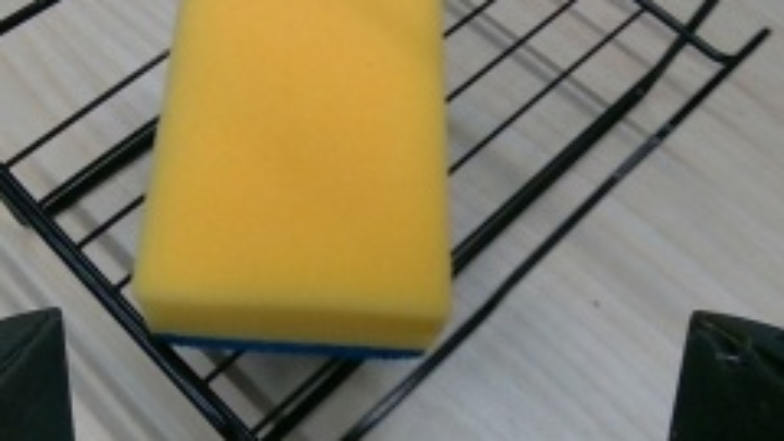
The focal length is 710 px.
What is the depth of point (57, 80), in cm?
25.8
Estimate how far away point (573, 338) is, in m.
0.22
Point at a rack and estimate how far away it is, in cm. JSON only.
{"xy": [570, 47], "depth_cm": 27.1}
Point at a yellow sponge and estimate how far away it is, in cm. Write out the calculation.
Location: (295, 259)
Edges: (159, 136), (443, 153)
Span in the image = √((443 - 159)² + (153 - 136)²) = 285 px
Actual span ≈ 6.5 cm
Distance = focal length · actual span / span in the image = 710 · 6.5 / 285 = 16.2 cm
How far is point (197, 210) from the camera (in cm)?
15.4
